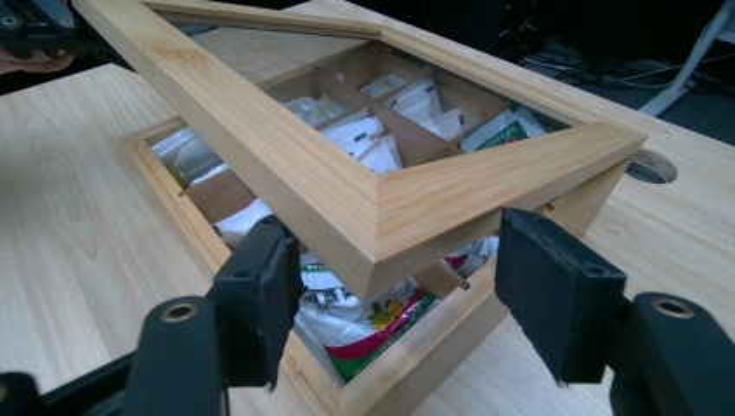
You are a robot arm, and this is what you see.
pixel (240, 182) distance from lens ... 22.6 cm
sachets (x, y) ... (364, 323)
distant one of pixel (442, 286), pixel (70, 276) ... pixel (70, 276)
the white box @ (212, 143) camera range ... not in frame
